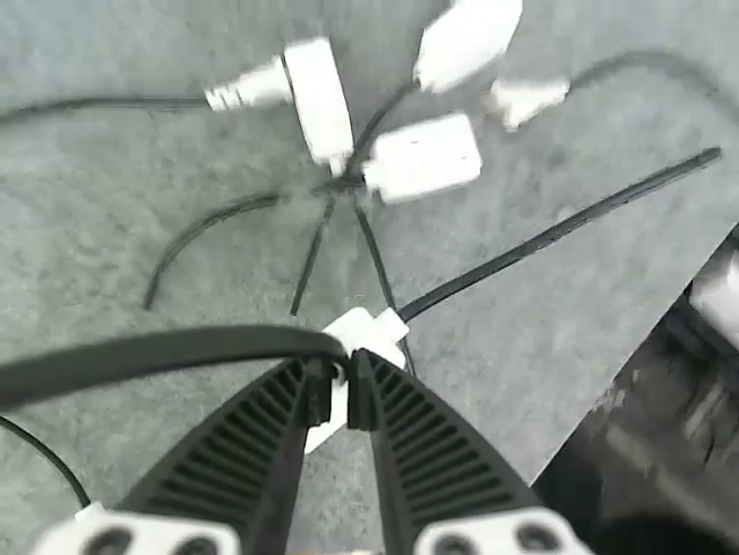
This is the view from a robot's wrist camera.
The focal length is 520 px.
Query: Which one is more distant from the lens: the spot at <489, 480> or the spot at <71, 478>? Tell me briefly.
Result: The spot at <71, 478> is more distant.
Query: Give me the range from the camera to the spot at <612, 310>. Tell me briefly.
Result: Looks like 28.1 cm.
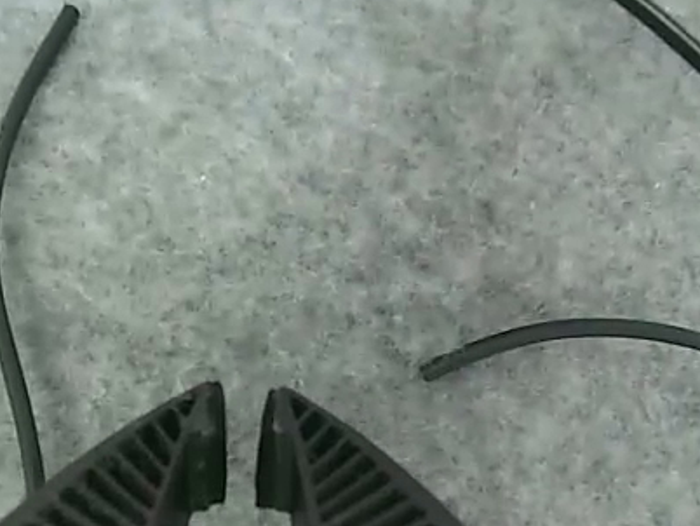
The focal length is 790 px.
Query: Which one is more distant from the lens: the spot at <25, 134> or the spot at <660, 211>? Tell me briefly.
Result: The spot at <660, 211> is more distant.
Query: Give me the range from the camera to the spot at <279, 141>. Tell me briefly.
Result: Looks like 16.5 cm.
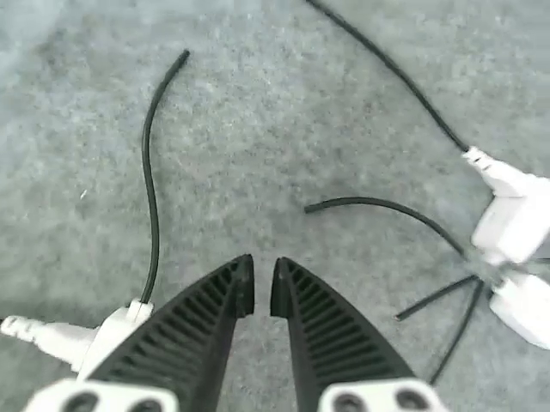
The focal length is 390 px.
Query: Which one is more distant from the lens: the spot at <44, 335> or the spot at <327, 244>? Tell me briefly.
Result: The spot at <327, 244> is more distant.
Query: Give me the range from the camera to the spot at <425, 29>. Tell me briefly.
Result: Looks like 23.0 cm.
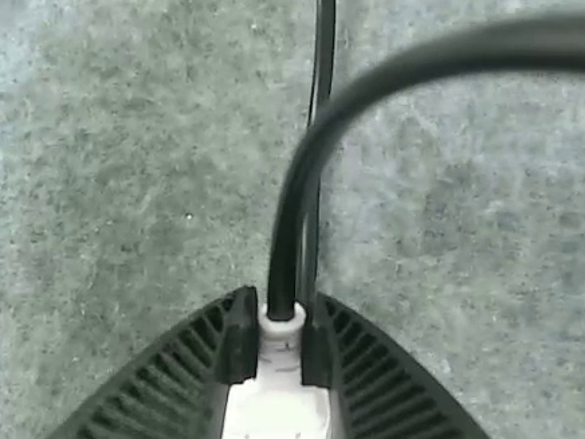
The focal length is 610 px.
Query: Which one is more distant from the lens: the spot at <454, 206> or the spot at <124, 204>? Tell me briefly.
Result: The spot at <124, 204> is more distant.
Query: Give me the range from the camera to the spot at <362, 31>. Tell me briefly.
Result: Looks like 17.9 cm.
